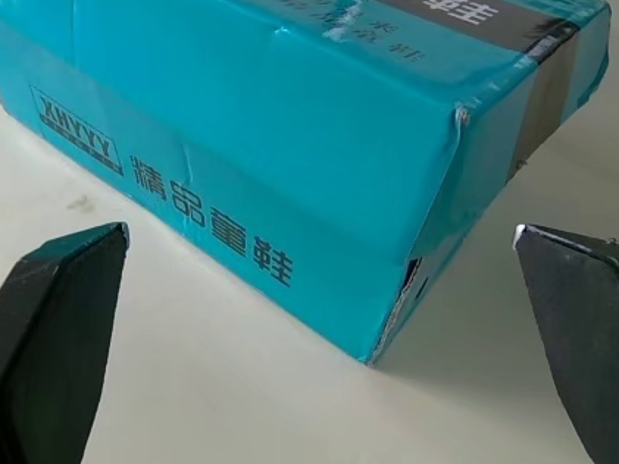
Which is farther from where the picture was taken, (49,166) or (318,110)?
(49,166)

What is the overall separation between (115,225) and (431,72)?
6.6cm

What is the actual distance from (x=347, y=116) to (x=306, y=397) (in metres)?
0.096

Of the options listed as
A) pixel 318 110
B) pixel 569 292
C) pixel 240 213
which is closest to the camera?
pixel 569 292

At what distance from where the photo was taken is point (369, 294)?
158mm

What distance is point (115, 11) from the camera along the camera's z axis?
0.472 ft

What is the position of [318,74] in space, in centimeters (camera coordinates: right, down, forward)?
(0.2, -3.2, 11.7)

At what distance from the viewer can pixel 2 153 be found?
231mm

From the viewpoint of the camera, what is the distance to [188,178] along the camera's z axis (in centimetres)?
18.0

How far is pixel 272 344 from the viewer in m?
0.187

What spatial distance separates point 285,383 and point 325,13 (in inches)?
4.33

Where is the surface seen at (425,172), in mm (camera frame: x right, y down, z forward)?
(22, -12, 114)

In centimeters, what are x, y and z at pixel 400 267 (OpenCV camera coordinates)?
(2.2, 0.9, 14.1)

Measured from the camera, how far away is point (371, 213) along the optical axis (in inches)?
4.96

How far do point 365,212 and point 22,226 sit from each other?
146 mm

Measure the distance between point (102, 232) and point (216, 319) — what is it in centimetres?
10.2

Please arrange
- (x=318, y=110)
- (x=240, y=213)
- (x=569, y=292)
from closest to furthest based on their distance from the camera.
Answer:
(x=569, y=292) < (x=318, y=110) < (x=240, y=213)

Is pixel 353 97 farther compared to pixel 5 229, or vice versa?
pixel 5 229

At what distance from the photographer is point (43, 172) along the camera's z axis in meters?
0.229

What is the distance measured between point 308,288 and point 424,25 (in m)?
0.084

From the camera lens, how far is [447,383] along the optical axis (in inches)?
7.17

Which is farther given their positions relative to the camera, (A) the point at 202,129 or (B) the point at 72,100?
(B) the point at 72,100

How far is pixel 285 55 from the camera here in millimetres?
119
